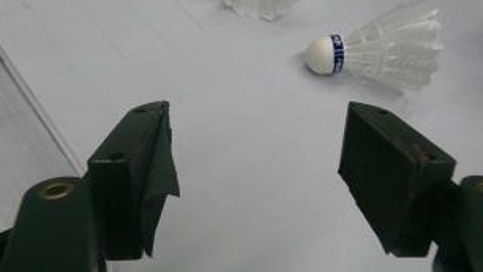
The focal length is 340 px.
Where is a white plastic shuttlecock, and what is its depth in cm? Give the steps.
Location: (387, 52)
Edge pixels: (311, 44), (439, 44)
Size in pixels = 439 - 311 = 128 px
Physical size: about 7.8 cm
Depth = focal length * physical size / size in pixels = 340 * 7.8 / 128 = 20.7 cm
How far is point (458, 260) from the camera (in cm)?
7.1
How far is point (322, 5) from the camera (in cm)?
29.1
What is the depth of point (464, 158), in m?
0.236
